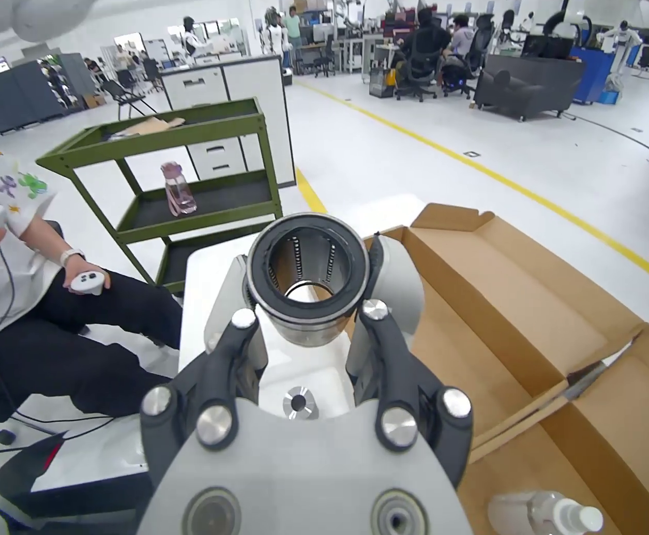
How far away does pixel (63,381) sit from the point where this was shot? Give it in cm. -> Around 49.2 cm
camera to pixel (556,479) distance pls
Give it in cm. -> Around 25.4 cm
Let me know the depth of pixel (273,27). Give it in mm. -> Around 4173 mm
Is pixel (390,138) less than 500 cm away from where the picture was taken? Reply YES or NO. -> YES
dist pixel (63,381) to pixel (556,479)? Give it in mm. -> Around 858 mm
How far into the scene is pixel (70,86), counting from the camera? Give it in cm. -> Around 380.3 cm
